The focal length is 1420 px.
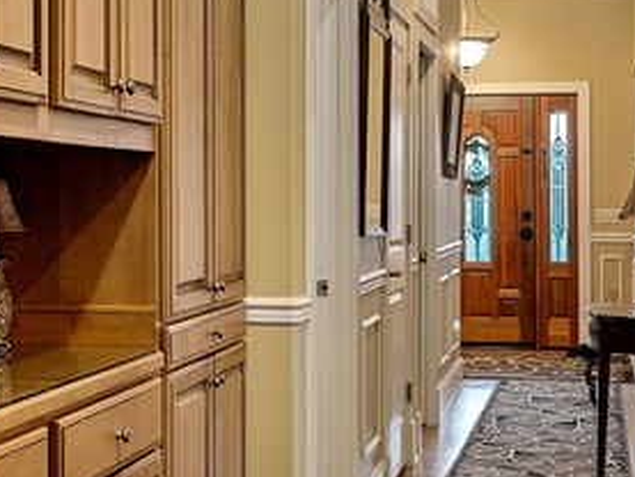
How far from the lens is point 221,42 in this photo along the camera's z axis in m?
3.73

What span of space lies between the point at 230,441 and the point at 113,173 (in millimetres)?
890

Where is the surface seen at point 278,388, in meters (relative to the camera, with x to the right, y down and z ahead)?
(-0.11, 0.43, 4.04)

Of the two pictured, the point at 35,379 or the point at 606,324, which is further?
the point at 606,324

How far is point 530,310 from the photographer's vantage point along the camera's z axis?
39.4 feet

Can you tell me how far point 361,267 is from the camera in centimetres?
519

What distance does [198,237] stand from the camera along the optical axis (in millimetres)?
3492

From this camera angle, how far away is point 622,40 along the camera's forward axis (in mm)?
11490

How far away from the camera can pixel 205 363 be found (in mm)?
3531

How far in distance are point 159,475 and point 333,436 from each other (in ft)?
6.00

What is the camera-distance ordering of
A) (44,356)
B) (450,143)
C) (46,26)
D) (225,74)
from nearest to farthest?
(46,26) < (44,356) < (225,74) < (450,143)

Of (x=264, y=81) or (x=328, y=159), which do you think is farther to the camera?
(x=328, y=159)

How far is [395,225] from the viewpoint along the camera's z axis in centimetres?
618

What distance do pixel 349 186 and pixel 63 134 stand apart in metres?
2.38

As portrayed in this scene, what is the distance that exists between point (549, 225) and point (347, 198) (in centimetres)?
721

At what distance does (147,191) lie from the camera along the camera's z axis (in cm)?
323

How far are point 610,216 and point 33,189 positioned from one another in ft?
28.9

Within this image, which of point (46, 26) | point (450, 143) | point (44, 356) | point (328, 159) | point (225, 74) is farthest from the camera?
point (450, 143)

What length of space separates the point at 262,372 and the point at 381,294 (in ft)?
5.75

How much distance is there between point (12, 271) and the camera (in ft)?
10.9

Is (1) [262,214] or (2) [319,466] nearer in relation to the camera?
(1) [262,214]

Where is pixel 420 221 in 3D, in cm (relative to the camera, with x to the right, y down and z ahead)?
(50, -8, 698)

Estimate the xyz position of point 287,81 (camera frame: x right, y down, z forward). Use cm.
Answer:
(-8, -44, 402)
